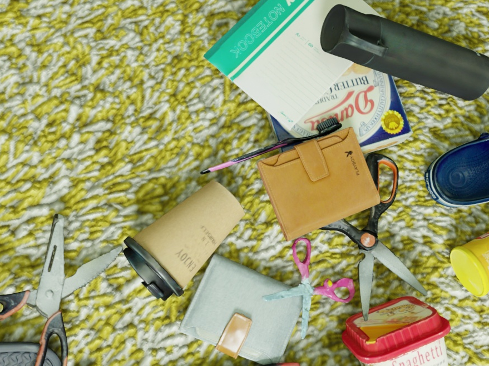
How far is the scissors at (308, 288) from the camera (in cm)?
64.3
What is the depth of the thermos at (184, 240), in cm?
61.2
